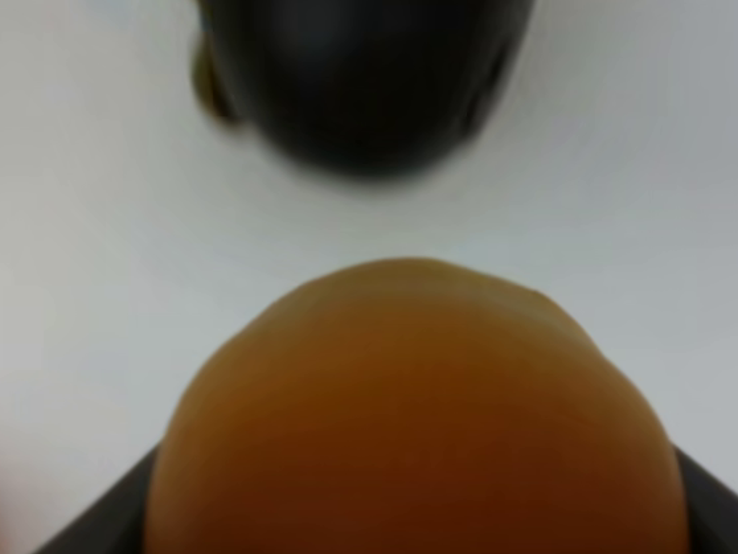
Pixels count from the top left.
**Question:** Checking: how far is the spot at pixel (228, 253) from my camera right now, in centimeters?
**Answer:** It's 19.5 centimeters away.

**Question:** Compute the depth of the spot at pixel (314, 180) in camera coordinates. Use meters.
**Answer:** Looks like 0.189 meters.

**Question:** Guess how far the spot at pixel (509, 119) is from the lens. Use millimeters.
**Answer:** Close to 188 millimeters.

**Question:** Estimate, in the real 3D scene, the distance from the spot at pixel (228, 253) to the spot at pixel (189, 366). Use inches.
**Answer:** Close to 1.3 inches.

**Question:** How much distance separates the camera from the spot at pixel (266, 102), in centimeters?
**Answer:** About 13.8 centimeters.

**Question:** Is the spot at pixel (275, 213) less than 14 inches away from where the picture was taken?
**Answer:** Yes

